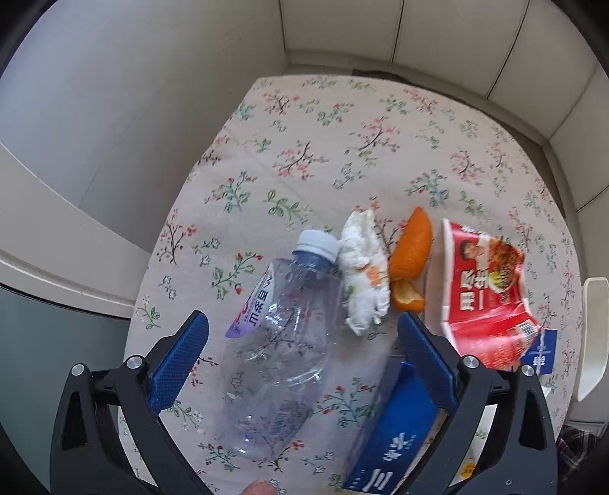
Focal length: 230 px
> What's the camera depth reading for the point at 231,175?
Approx. 23.2 cm
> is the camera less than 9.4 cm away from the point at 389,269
No
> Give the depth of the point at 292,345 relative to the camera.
Approx. 17.8 cm
